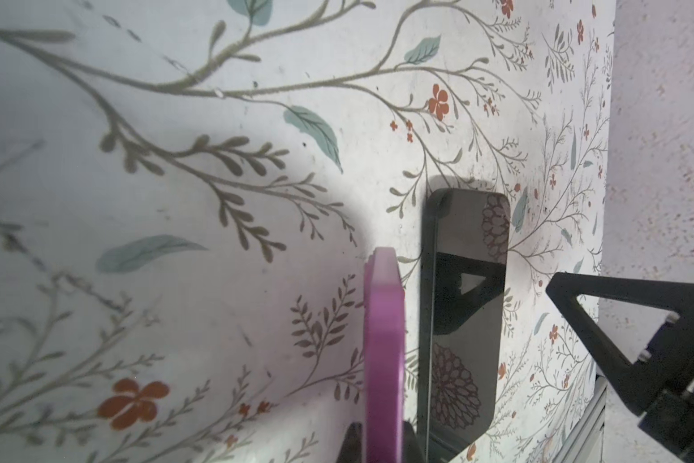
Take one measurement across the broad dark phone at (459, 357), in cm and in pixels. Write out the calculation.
Real size ≈ 14.4 cm
Edges: (455, 455), (467, 189)
Apparent size = √((467 - 455)² + (455 - 189)²) = 266 px
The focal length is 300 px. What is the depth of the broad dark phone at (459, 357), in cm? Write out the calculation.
Depth = focal length × real size / apparent size = 300 × 14.4 / 266 = 16.2 cm
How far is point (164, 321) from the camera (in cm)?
8.6
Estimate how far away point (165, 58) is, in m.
0.081
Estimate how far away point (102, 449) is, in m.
0.080
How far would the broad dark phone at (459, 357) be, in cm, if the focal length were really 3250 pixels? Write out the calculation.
Depth = focal length × real size / apparent size = 3250 × 14.4 / 266 = 175.9 cm
